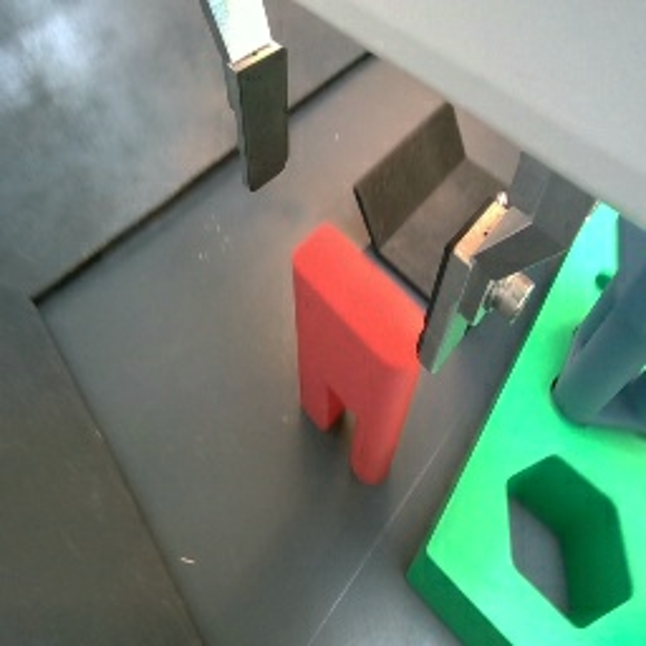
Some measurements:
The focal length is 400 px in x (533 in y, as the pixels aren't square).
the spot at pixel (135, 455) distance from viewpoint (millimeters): 237
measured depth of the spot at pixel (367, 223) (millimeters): 293
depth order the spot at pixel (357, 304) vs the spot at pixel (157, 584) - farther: spot at pixel (157, 584)
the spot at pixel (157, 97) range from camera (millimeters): 316
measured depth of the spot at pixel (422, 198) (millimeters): 319
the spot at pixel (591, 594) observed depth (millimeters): 181
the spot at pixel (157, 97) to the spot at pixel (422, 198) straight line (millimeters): 222
